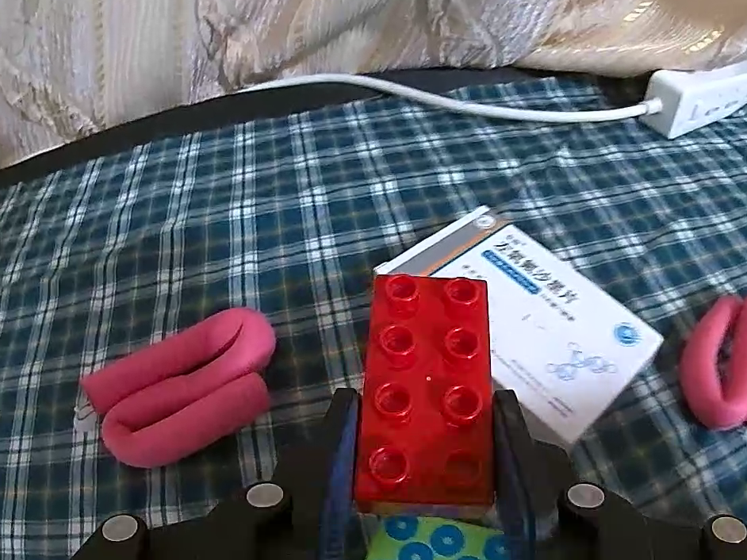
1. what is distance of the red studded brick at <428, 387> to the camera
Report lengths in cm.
The camera is 11.4 centimeters from the red studded brick at <428, 387>.
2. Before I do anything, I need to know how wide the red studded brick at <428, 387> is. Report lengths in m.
I'd say 0.031 meters.
